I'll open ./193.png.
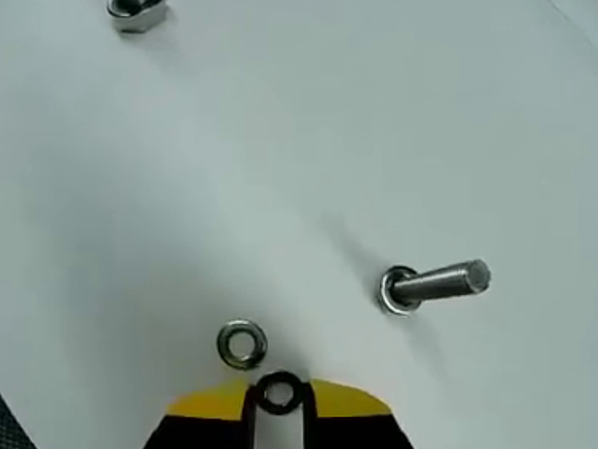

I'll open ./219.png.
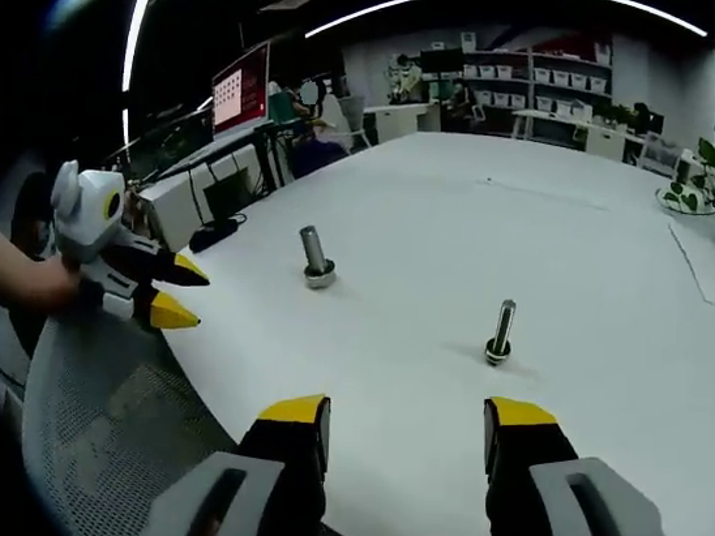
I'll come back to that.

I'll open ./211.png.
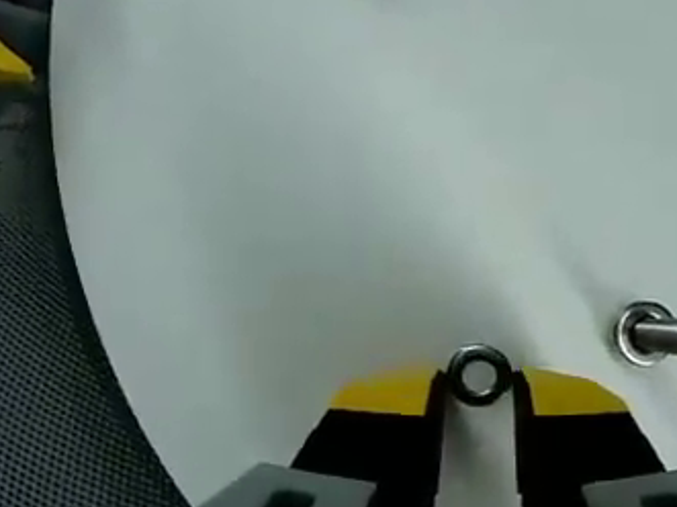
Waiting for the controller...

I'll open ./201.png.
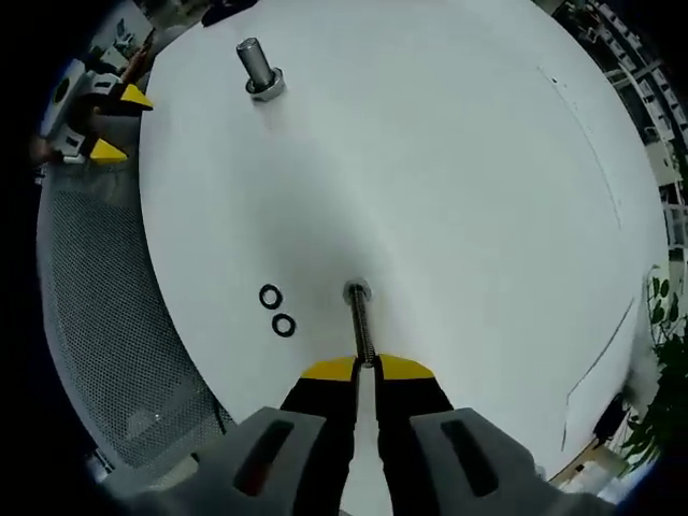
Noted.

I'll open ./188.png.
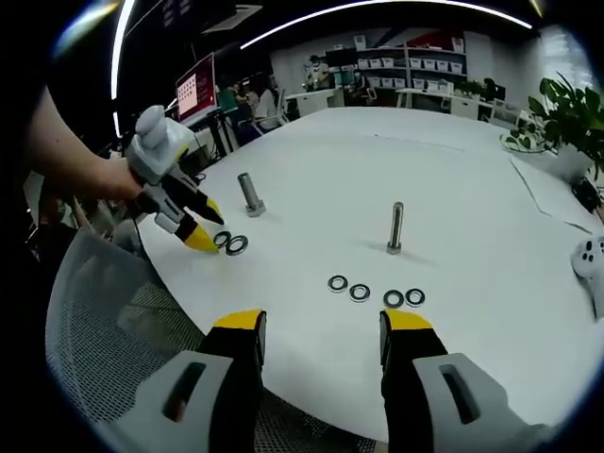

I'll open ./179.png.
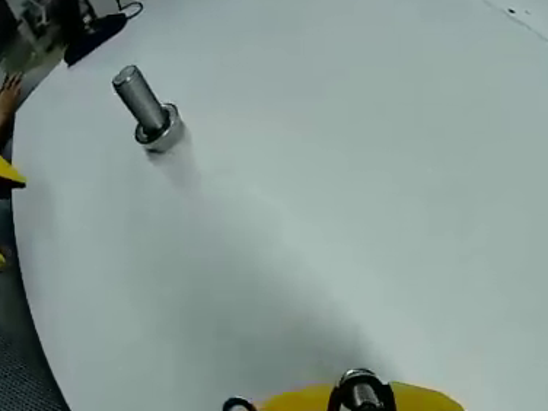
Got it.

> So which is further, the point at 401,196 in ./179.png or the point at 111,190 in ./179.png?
the point at 111,190 in ./179.png
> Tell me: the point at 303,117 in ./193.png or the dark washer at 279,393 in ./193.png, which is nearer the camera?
the dark washer at 279,393 in ./193.png
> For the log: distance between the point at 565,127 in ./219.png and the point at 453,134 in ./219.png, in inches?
166.6 inches
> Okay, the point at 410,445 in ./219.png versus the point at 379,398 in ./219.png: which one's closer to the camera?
the point at 410,445 in ./219.png
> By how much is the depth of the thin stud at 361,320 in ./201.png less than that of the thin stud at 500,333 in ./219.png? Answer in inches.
0.9 inches
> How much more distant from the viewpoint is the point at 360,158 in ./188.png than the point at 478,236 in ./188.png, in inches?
8.6 inches
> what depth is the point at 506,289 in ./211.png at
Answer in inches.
4.9 inches
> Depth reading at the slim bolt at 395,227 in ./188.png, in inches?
7.3 inches
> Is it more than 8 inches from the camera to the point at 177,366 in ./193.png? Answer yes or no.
no
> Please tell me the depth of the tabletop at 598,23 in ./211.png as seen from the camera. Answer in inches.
4.9 inches
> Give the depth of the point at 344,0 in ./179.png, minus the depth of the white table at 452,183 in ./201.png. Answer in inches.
4.3 inches
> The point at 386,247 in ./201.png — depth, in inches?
6.4 inches
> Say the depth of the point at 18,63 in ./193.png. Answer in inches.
5.9 inches
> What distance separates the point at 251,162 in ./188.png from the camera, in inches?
20.5 inches
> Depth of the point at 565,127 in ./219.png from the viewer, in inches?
126.5 inches
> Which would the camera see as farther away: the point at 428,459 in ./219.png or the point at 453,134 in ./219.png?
the point at 453,134 in ./219.png
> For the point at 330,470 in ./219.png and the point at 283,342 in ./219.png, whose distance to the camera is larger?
the point at 283,342 in ./219.png
